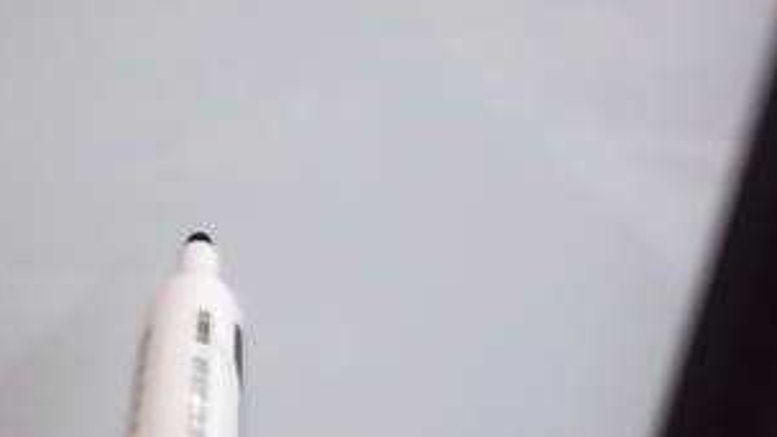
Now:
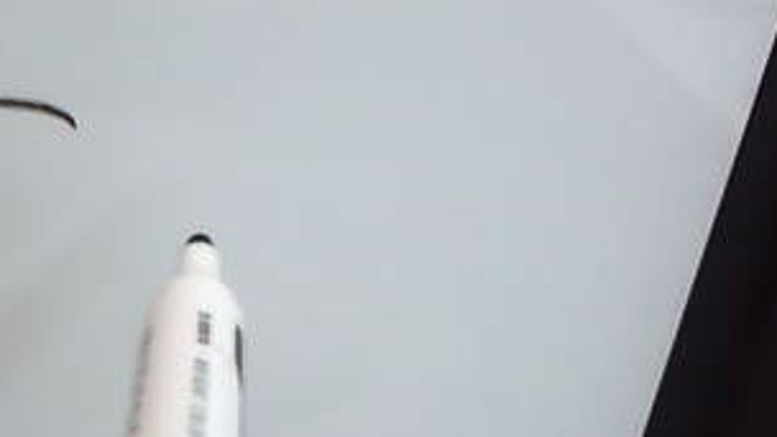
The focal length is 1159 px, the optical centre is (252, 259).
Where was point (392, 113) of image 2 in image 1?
[317, 283]
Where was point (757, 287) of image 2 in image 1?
out of view
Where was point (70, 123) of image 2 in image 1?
out of view
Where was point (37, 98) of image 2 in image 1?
out of view
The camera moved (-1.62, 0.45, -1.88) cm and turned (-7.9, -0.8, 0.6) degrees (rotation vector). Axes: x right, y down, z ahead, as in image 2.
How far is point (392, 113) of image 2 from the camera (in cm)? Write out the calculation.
Match in image 1: (317, 283)
Lens distortion: small
With the camera's turn undone = (317, 283) rotated by (7.9, 0.8, -0.6) degrees = (333, 122)
Shift in x = 333 - 392 = -59 px
Pixels from centre = 333 - 252 = 81 px
Depth = (focal length * move right - pixels from centre * move ahead) / shift = (1159 * (-1.62) - 81 * (-1.88)) / (-59) = (-1877.58 - (-152.28)) / (-59) = -1725.3 / (-59) = 29.2 cm
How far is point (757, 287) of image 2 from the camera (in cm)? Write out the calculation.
Match in image 1: out of view, so can't triangulate
Estimated depth ~ 28.9 cm
